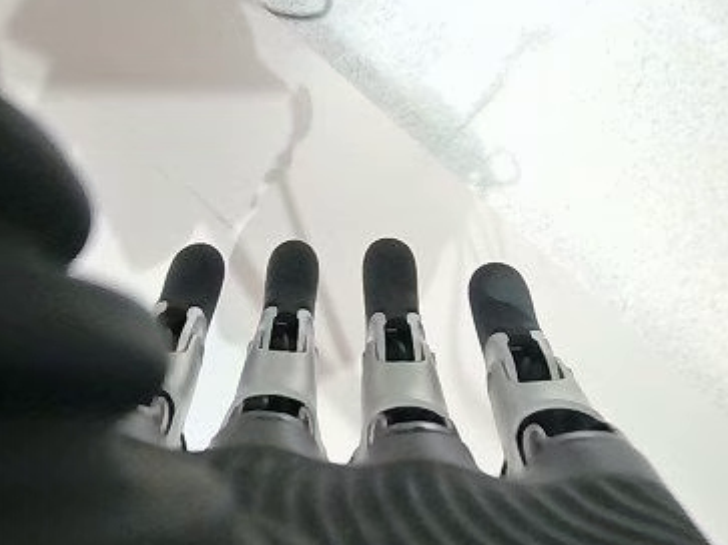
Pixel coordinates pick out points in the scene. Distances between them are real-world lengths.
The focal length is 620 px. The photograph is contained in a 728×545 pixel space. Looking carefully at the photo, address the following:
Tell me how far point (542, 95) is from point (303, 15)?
0.221m

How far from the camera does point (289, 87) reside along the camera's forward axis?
1.360 ft

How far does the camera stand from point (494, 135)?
585mm

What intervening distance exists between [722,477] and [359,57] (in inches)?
18.89

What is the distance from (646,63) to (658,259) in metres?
0.193

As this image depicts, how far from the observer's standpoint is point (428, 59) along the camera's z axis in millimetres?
548

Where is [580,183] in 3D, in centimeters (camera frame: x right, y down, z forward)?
(19.9, -8.5, 61.0)

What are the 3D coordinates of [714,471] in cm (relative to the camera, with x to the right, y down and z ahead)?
(29.5, 16.7, 60.0)

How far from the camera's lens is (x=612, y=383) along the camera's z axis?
1.873ft

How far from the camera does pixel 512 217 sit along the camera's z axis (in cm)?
62.9

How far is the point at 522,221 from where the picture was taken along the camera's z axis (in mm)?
630

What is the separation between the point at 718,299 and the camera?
66.8 cm

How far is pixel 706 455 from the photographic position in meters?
0.608

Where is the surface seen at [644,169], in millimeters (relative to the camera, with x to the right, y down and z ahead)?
(251, -96, 602)

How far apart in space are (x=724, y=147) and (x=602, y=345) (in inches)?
8.01

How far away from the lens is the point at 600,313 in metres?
0.620

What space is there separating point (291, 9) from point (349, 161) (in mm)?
187

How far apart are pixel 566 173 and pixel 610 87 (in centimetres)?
8.3
